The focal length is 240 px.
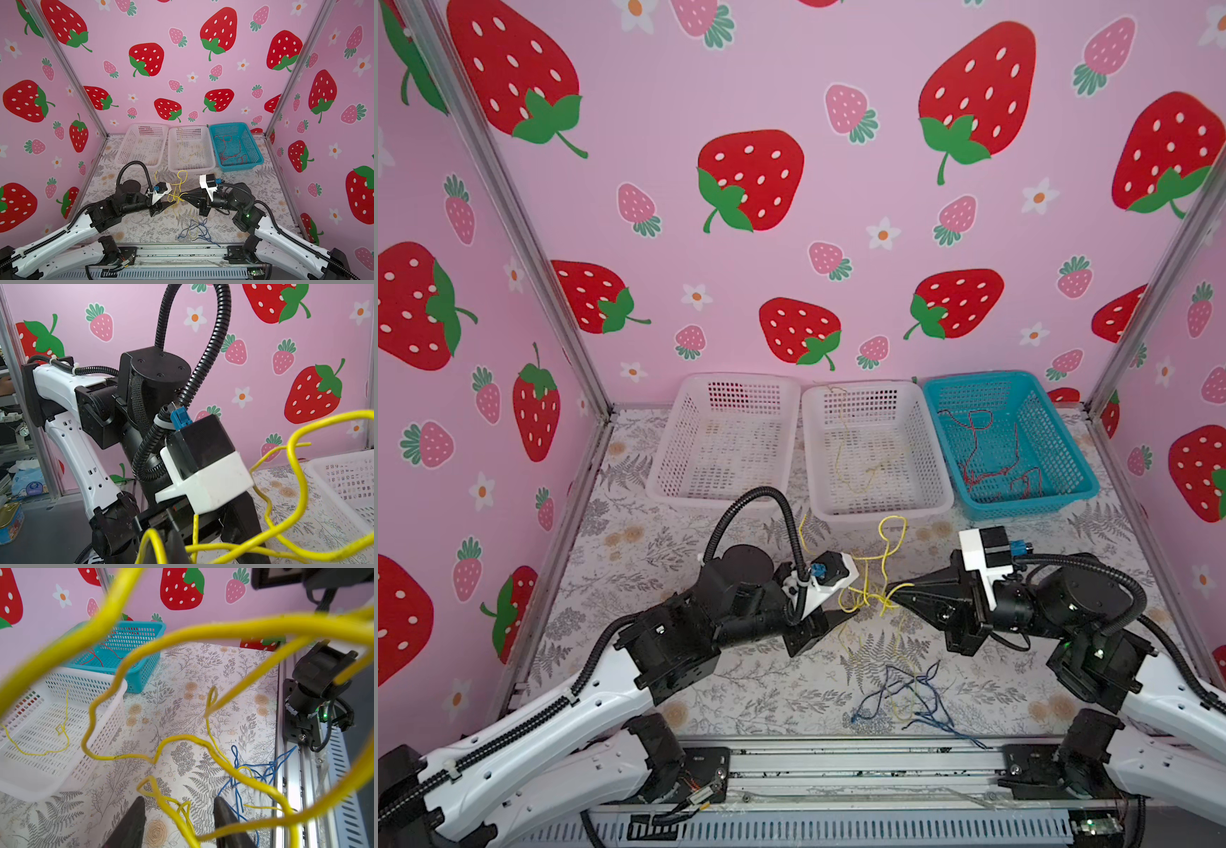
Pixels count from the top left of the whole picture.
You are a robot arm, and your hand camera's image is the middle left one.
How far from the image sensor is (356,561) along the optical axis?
47.7cm

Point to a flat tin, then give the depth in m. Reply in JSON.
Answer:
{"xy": [9, 521], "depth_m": 0.590}

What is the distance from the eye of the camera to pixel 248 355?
0.708 meters

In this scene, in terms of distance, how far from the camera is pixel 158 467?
0.744 feet

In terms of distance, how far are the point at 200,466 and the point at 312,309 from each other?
725mm

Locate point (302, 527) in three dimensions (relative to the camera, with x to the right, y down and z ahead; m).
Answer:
(0.242, 0.204, 0.554)

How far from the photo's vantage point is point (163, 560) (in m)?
0.077

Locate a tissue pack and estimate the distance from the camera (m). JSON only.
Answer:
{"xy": [28, 482], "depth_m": 0.741}

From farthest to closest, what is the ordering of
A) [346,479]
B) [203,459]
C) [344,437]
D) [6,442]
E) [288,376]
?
1. [6,442]
2. [344,437]
3. [288,376]
4. [346,479]
5. [203,459]

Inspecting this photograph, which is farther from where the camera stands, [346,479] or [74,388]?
[346,479]

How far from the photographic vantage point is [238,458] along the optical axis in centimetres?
14.5

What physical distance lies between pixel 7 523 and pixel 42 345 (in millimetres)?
439

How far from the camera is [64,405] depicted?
0.344 meters

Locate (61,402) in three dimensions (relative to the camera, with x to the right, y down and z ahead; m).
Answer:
(-0.194, -0.031, 0.355)

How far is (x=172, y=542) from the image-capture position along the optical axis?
0.087m

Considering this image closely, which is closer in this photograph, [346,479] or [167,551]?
[167,551]

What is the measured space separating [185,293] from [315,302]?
363mm

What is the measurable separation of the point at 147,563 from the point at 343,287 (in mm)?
844

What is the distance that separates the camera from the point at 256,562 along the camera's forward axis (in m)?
0.198
